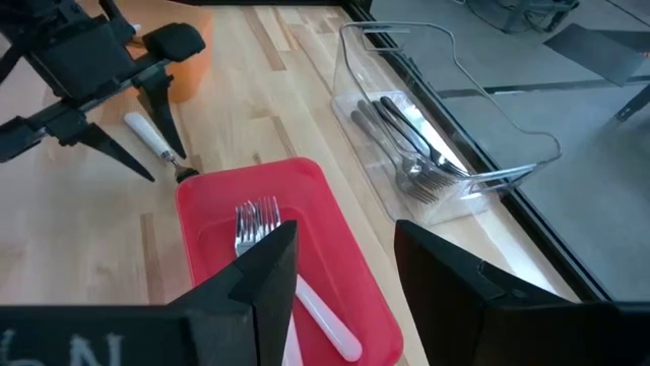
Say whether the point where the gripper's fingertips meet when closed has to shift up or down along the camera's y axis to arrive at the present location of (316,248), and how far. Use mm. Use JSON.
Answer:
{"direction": "down", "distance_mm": 50}

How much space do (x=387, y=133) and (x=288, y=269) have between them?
1.263 feet

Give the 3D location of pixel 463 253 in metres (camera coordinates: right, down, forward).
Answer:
(0.034, 0.018, 0.078)

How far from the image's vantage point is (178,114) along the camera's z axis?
1.325ft

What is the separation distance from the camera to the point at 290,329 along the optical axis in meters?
0.27

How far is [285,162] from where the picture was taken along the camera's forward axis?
332 millimetres

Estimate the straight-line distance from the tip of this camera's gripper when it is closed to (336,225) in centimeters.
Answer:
20.0

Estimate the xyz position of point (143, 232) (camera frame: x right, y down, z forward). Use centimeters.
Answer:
(-16.6, 4.9, 30.4)

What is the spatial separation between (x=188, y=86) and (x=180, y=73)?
0.02 m

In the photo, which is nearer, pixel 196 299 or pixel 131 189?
pixel 196 299

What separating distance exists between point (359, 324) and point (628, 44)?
4.25 meters

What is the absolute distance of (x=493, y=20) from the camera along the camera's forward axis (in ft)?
9.50

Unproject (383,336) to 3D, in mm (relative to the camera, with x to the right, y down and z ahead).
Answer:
(49, 126, 264)

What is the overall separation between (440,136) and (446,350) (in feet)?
1.42

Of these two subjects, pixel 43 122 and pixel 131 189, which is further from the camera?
pixel 131 189

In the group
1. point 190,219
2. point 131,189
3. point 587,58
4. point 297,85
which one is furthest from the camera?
point 587,58

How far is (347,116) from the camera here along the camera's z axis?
461mm

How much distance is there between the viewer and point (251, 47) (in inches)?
20.58

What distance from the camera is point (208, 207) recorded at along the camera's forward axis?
0.31 metres

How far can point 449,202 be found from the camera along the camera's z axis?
37.4 centimetres

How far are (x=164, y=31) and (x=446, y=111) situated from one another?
0.38m

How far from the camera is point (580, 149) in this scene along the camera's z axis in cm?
198.7

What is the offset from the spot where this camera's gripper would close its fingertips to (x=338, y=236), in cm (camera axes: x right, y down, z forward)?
(0.4, 3.4, 19.4)

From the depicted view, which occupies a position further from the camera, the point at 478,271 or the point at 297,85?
the point at 297,85

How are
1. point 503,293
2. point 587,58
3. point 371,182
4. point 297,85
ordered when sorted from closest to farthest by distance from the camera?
point 503,293, point 371,182, point 297,85, point 587,58

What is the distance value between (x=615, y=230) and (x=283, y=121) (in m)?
1.96

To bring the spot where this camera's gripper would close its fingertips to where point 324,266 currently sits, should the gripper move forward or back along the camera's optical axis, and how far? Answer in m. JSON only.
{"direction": "forward", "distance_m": 0.206}
